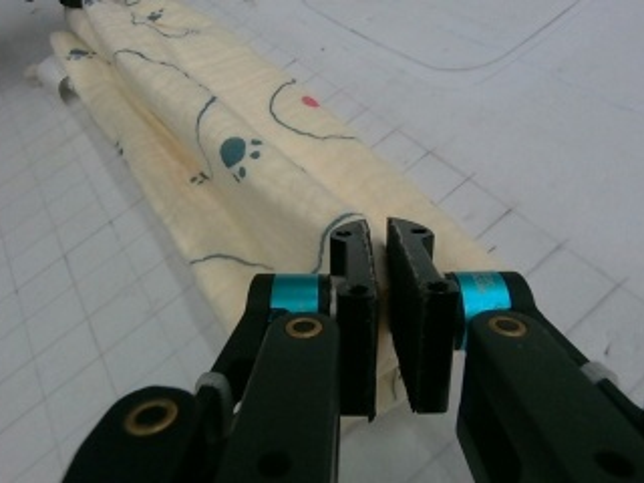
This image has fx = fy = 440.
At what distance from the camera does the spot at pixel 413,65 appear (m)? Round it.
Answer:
The camera is 0.20m from the spot at pixel 413,65.
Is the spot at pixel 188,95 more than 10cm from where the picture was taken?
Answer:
Yes
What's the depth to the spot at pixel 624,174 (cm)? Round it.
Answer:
Depth: 14cm.
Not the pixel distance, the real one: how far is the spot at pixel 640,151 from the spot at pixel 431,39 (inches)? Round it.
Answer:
Somewhere around 4in.
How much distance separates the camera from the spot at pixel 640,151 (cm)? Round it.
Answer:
14cm or so.
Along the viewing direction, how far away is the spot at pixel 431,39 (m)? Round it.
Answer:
0.20m, roughly.
